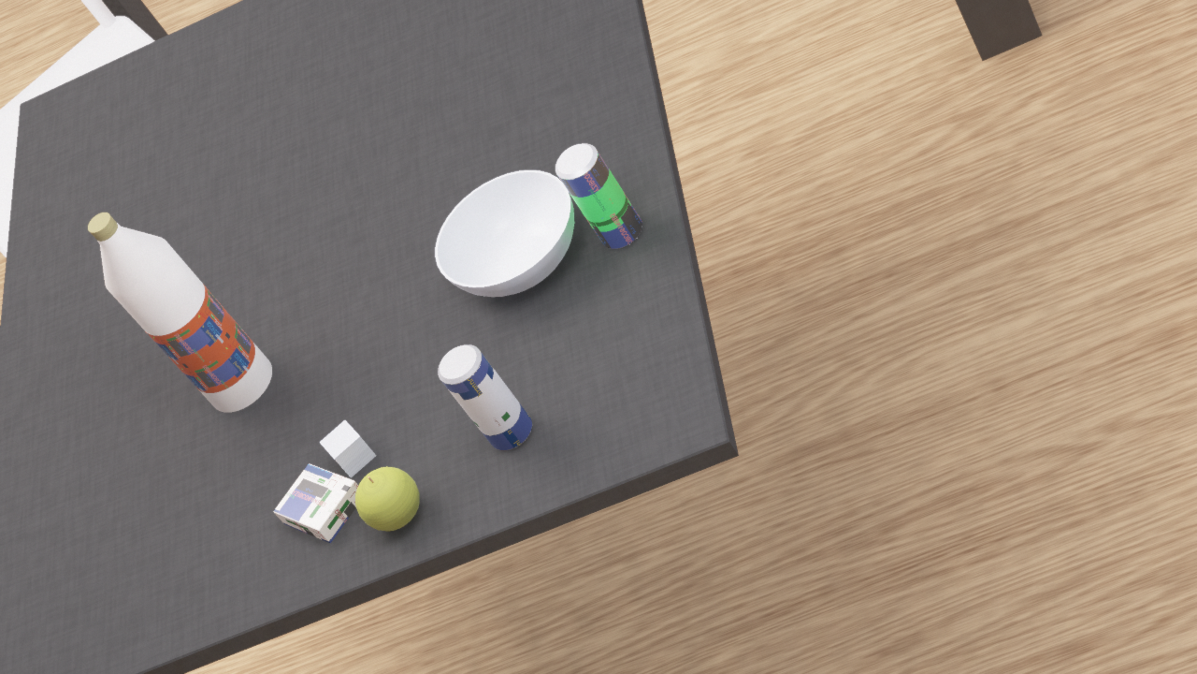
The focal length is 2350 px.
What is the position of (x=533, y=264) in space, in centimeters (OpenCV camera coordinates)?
(-7.5, -8.3, 269.7)

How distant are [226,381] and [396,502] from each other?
0.360 meters

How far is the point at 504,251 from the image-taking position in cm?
282.4

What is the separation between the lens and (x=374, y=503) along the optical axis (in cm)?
257.2

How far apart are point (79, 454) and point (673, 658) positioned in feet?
3.049

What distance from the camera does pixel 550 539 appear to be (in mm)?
3621

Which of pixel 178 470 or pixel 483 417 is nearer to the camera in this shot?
pixel 483 417

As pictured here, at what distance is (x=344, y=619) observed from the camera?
3.705 m

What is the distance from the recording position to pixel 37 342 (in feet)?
10.246

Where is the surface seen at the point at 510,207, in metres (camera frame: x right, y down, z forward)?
(-0.107, -0.156, 2.836)

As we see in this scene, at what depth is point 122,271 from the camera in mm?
2694

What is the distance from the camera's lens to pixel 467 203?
2.826m

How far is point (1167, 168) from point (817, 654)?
0.933 meters

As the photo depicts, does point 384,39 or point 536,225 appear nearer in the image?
point 536,225

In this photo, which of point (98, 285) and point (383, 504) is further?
point (98, 285)

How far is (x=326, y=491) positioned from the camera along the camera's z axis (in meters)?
2.662

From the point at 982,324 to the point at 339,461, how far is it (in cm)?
121.6
